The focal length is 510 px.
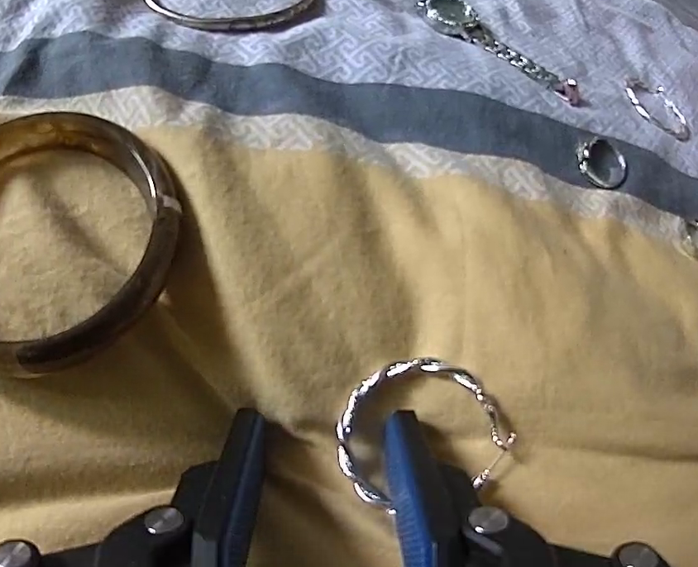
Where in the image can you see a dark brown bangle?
(43, 246)

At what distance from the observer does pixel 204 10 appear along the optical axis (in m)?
0.16

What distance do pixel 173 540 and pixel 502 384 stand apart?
7.7 cm

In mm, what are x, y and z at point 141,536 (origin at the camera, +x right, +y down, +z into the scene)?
(-33, 40, 69)

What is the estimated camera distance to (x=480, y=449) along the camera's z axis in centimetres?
10.3

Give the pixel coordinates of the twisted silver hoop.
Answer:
(419, 428)

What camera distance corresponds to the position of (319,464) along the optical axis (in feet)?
0.32

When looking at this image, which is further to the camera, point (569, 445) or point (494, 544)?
point (569, 445)

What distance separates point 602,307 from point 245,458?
0.10 m

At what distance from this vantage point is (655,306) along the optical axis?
13.5cm

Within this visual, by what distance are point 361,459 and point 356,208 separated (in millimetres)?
62

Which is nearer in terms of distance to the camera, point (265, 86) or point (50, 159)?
point (50, 159)

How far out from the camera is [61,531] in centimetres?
7.6

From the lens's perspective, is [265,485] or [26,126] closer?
[265,485]

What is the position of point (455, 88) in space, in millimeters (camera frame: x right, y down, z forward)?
(36, -66, 161)

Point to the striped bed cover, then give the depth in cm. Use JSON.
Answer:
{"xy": [254, 250], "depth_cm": 11.6}

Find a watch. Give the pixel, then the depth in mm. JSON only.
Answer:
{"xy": [490, 40], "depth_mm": 185}

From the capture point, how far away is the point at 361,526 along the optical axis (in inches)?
3.64

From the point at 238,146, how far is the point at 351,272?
4.7 centimetres

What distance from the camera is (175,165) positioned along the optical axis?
0.405 feet

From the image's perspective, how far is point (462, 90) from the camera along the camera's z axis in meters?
0.16
